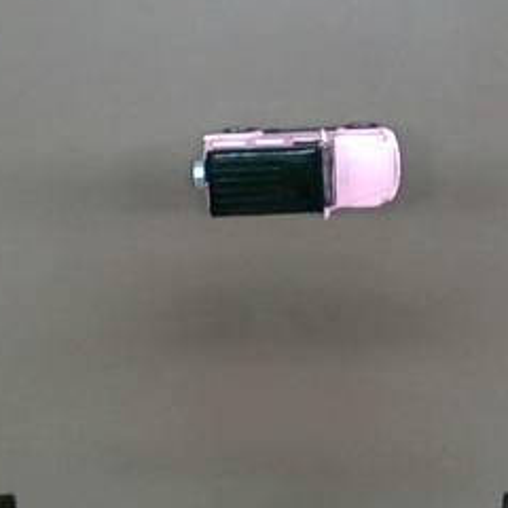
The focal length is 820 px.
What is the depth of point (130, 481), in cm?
60.5
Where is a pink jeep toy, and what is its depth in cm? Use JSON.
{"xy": [252, 170], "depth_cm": 50.6}
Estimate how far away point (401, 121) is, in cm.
54.6
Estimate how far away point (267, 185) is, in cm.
51.0
